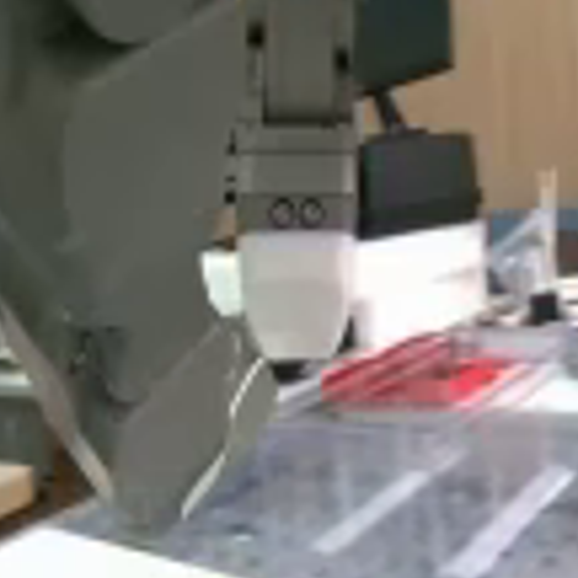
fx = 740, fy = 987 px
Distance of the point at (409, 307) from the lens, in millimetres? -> The point at (409, 307) appears at a camera distance of 1241 mm.
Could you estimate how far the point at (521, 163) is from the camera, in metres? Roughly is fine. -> The range from the camera to the point at (521, 163) is 3.01 m.
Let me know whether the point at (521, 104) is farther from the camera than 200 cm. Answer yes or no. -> yes
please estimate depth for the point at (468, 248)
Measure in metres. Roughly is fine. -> Seen from the camera, the point at (468, 248) lies at a depth of 1.36 m.
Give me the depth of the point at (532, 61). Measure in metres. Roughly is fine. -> The point at (532, 61) sits 2.93 m from the camera.
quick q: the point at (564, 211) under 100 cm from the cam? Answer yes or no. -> no
